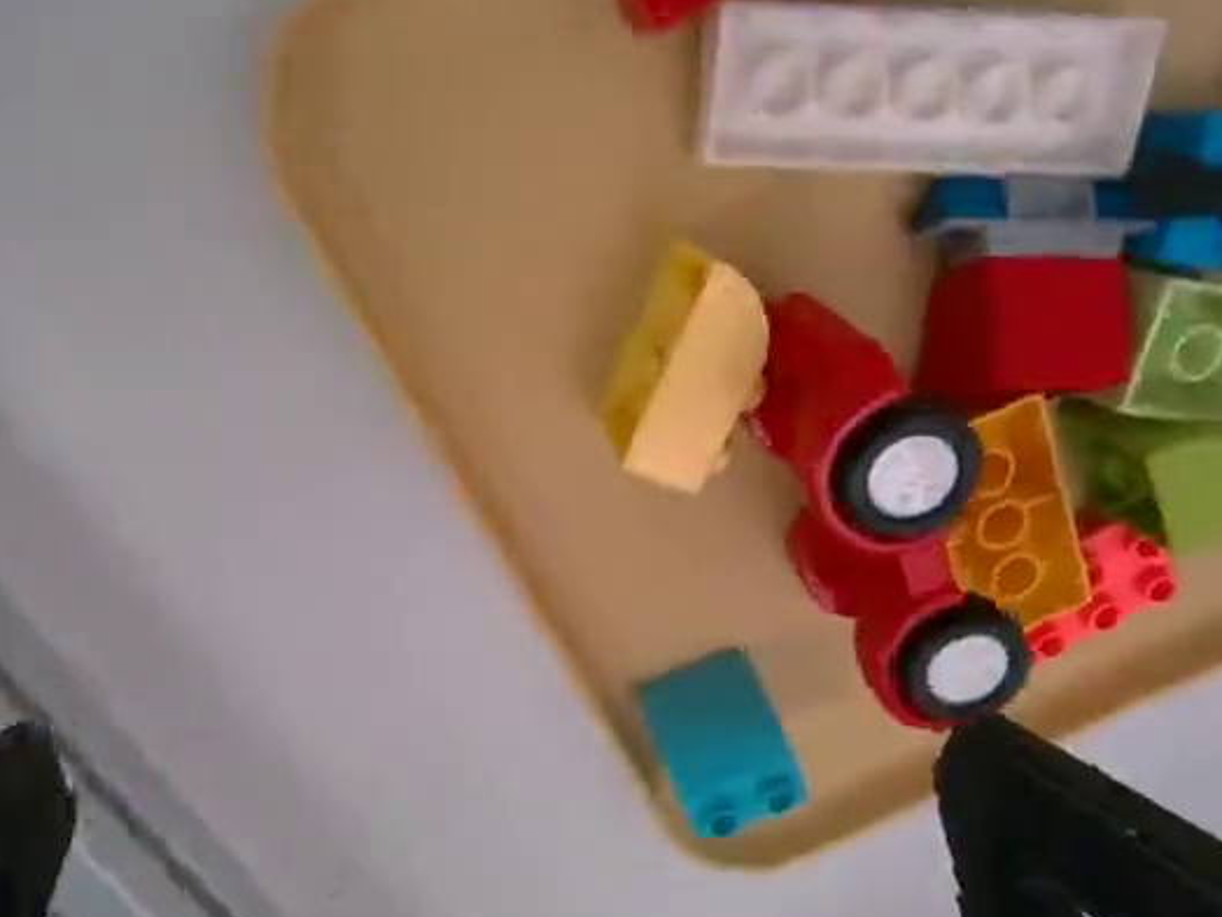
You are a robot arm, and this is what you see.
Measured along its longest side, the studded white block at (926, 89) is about 10.1 cm.
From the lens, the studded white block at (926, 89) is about 19.8 cm away.
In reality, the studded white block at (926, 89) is 3.3 cm wide.
